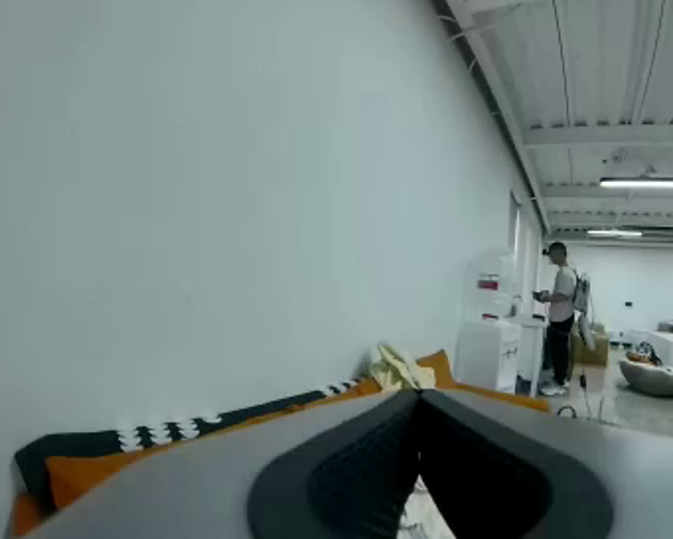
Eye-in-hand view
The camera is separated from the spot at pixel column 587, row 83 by 5.3 feet.
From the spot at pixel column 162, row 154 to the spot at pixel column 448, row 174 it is 4.9 feet.
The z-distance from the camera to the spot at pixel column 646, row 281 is 13.0 feet.
